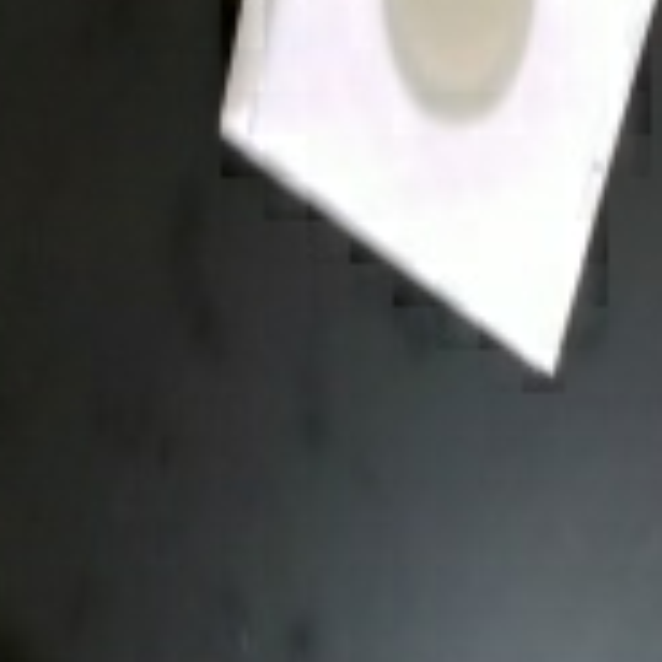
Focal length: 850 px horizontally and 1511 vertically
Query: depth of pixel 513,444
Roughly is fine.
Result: Roughly 217 millimeters.
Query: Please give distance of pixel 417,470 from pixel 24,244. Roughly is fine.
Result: Estimated: 103 millimeters.
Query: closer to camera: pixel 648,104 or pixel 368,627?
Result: Pretty sure it's pixel 648,104.
